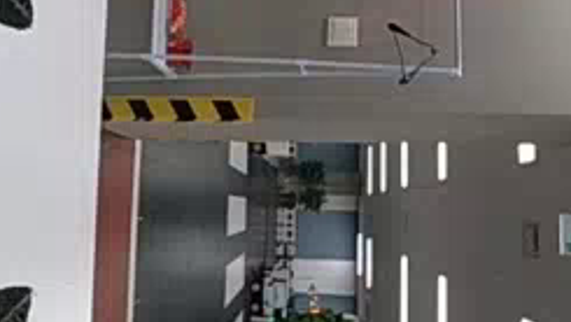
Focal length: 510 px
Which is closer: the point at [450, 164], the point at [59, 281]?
The point at [59, 281].
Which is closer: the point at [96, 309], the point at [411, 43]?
The point at [411, 43].
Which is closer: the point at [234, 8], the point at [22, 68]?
The point at [22, 68].
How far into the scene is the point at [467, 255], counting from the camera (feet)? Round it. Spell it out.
Eighteen feet.
